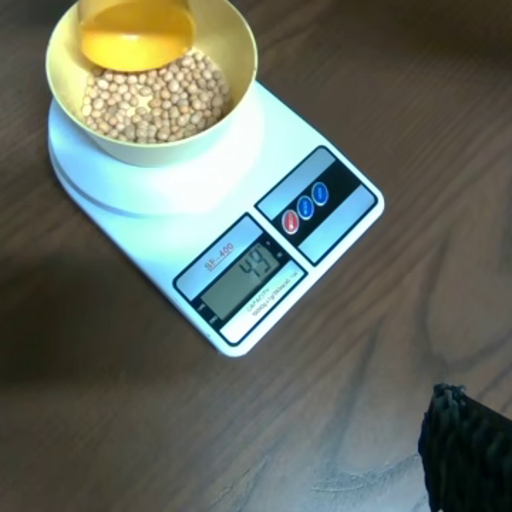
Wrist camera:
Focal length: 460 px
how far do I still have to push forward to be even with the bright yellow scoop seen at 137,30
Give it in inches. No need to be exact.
Approximately 9 inches

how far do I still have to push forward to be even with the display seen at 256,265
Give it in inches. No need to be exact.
Approximately 7 inches

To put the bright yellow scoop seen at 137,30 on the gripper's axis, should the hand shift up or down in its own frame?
Up

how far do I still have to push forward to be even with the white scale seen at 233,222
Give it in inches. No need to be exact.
Approximately 8 inches

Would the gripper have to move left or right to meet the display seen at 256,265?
Right

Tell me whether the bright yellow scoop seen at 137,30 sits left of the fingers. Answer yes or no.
Yes

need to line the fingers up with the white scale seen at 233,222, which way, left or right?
Right

